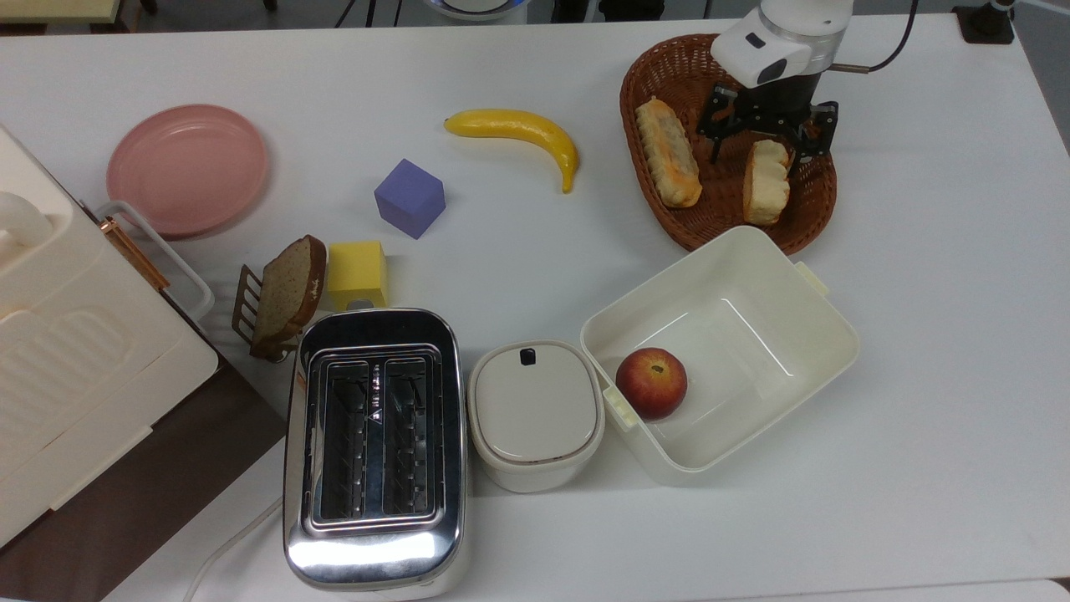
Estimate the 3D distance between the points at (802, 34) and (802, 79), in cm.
6.2
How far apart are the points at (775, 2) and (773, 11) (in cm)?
0.9
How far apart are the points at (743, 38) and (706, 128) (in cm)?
14.8
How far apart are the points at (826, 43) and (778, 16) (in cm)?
5.5
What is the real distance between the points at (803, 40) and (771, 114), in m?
0.125
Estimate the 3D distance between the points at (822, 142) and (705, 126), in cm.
13.1
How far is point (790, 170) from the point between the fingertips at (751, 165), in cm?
4.6
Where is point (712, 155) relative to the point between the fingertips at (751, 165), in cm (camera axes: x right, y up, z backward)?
-5.0, 1.1, 0.5
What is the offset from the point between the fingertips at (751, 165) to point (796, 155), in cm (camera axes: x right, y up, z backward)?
4.0, 0.3, 4.1
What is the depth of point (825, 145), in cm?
85.3
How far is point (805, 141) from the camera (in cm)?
87.3
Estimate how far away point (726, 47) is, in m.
0.744
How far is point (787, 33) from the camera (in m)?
0.723
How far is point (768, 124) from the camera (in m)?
0.851
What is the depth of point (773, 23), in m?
0.726
